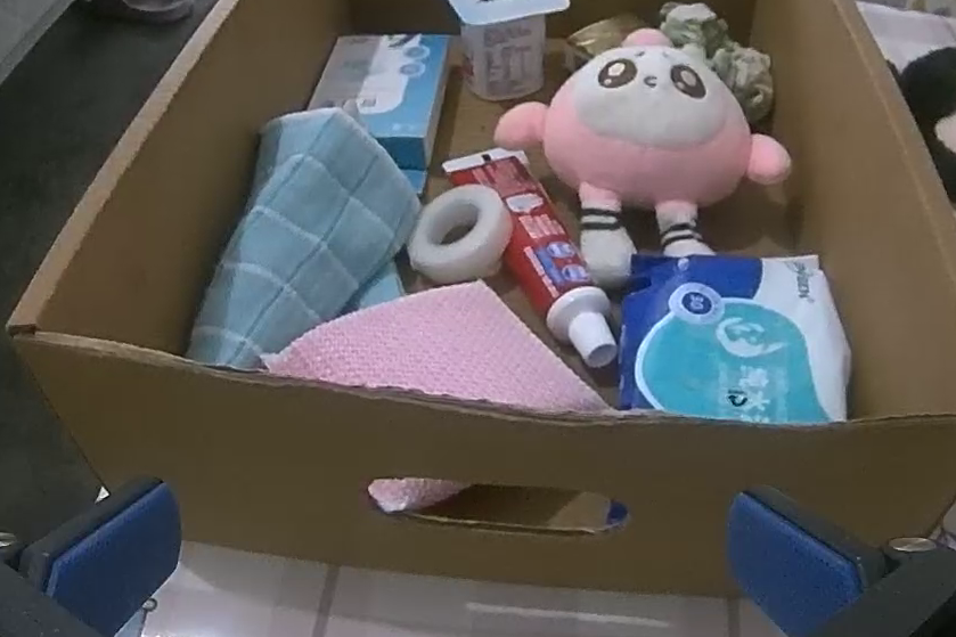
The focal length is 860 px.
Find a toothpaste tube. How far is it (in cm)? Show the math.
Pixel: (542, 261)
Edge pixels: (511, 274), (570, 236)
Size in pixels = sqrt((570 - 511)^2 + (274 - 236)^2) = 70 px
True size: about 3.0 cm
Distance = focal length * true size / size in pixels = 860 * 3.0 / 70 = 36.9 cm
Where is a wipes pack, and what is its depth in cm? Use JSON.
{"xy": [720, 333], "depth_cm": 29.2}
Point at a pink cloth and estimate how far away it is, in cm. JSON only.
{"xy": [460, 343], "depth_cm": 31.6}
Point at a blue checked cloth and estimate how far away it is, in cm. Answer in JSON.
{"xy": [334, 210], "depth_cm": 35.1}
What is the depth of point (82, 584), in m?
0.10
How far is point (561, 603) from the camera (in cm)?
27.4
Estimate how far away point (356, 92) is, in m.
0.45
